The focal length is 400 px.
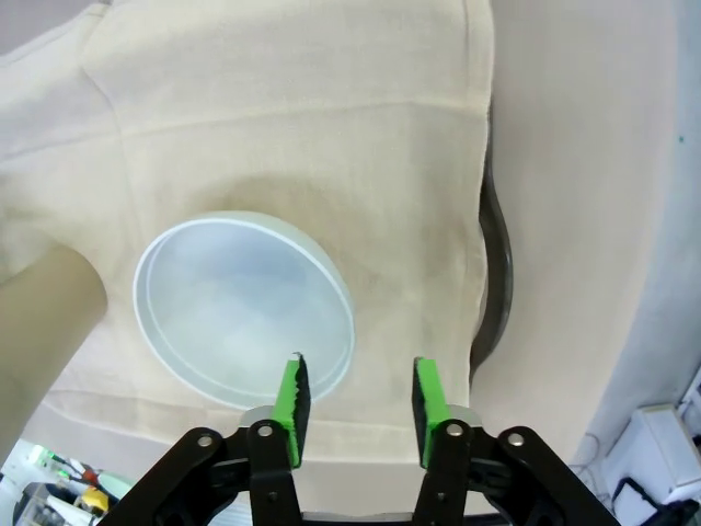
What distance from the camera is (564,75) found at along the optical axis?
162 mm

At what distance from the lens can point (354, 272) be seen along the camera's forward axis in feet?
0.736

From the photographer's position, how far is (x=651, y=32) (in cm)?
13.9

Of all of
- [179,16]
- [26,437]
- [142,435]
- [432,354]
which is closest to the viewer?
[179,16]

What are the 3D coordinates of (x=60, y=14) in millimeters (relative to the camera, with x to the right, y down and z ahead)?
(-177, -155, 156)

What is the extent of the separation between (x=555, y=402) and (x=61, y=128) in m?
0.397

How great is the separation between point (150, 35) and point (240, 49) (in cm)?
5.5

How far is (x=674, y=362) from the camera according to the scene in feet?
4.435

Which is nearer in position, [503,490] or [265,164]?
[503,490]

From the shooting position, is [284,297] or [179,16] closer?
[179,16]

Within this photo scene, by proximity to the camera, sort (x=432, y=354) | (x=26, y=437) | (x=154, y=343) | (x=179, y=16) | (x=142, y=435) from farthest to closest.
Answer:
(x=26, y=437), (x=142, y=435), (x=432, y=354), (x=154, y=343), (x=179, y=16)

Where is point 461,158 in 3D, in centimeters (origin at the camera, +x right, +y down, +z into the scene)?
(5.2, -5.4, 18.1)

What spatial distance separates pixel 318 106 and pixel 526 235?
13.1cm

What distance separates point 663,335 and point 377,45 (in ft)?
5.769

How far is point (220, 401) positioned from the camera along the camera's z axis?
21.5 cm

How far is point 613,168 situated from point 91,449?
1.928 ft

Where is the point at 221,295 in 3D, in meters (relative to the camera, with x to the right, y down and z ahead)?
(-0.075, 0.014, 0.222)

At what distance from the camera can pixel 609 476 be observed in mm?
1628

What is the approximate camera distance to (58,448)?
416 millimetres

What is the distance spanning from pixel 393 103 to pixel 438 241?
7.7 centimetres

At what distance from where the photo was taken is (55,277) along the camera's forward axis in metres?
0.205

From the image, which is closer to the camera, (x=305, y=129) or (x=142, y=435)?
(x=305, y=129)

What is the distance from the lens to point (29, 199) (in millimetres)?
219
